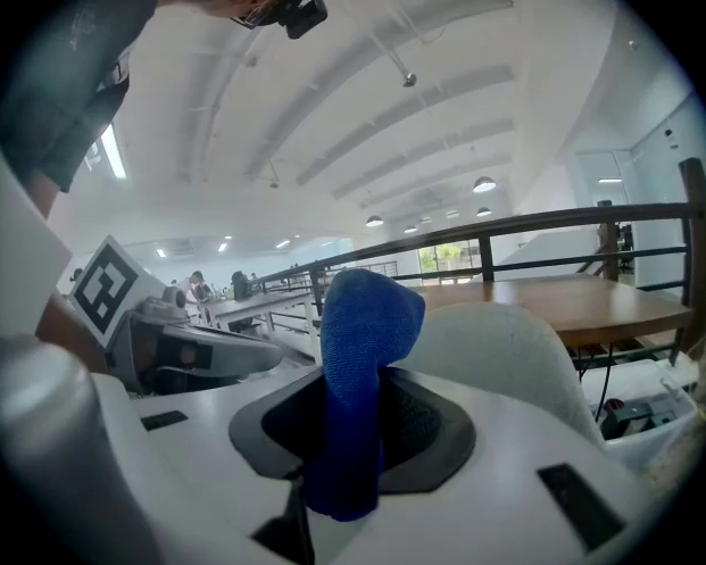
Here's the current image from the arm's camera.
depth of the cloth at (x=370, y=313) (m): 0.10
depth of the surface at (x=370, y=122) (m): 2.54
depth of the surface at (x=401, y=337) (m): 0.10
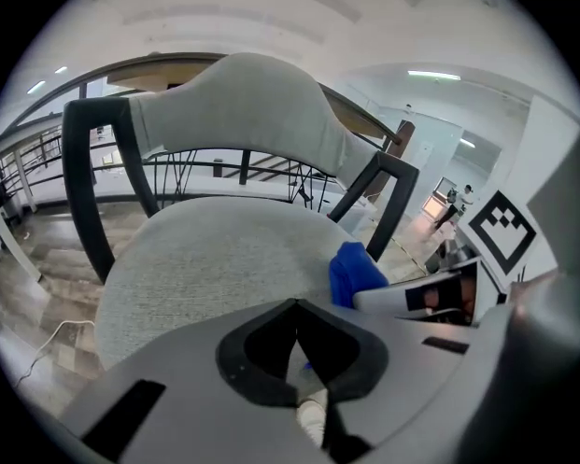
depth of the cloth at (x=353, y=272) (m): 0.15
depth of the seat at (x=215, y=264) (m): 0.15
depth of the surface at (x=166, y=260) (m): 0.13
